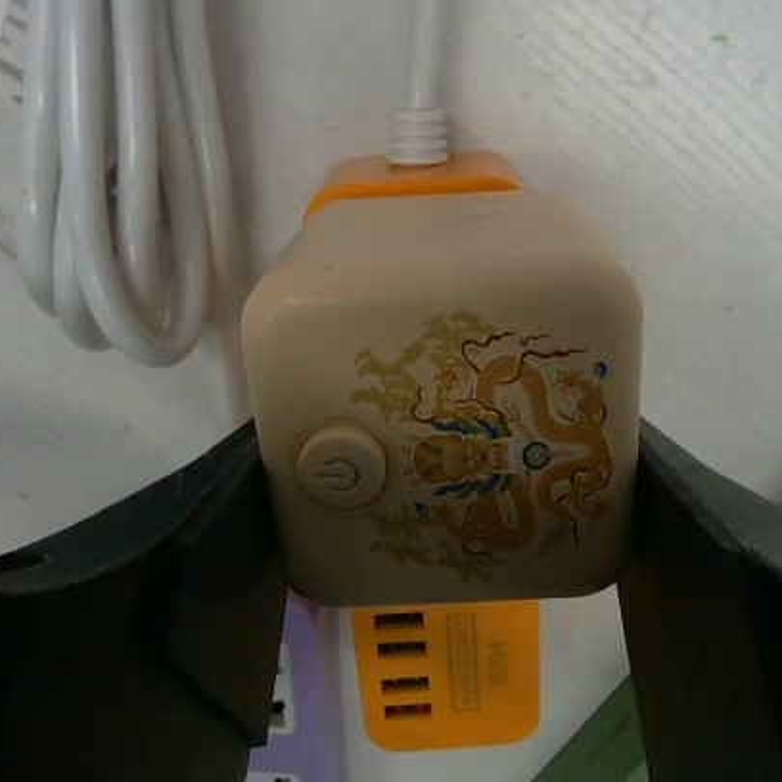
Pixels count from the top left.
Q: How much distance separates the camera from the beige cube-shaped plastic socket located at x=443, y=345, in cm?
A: 10.3 cm
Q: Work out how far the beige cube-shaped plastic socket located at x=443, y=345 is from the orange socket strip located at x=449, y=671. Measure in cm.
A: 12.2 cm
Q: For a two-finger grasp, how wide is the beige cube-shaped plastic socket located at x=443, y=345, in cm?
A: 5.5 cm
